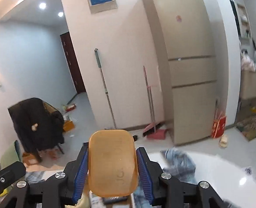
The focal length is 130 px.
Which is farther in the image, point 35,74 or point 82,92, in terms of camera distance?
point 82,92

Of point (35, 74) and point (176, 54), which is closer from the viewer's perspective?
point (176, 54)

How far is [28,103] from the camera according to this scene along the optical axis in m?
1.18

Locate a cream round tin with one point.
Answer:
(80, 204)

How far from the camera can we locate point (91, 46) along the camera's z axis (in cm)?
143.8

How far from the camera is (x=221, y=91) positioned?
1.36 m

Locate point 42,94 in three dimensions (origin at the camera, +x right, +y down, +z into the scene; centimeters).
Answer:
(-178.3, -23.8, 240.3)

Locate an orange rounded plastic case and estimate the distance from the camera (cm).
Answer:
(113, 162), 10.4 cm

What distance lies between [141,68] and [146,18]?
625 millimetres

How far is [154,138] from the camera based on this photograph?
1.60 meters

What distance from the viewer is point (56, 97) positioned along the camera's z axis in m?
3.00

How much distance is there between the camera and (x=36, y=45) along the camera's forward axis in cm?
232.5

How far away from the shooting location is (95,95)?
1659 millimetres

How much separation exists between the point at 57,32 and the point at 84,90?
7.195 feet

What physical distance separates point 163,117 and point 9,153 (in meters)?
1.80

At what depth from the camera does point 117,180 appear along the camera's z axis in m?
0.10

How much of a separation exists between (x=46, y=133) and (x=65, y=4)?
1595mm

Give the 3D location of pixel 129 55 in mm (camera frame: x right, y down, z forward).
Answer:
(25, -560, 1492)

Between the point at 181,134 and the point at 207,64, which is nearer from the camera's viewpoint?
the point at 207,64
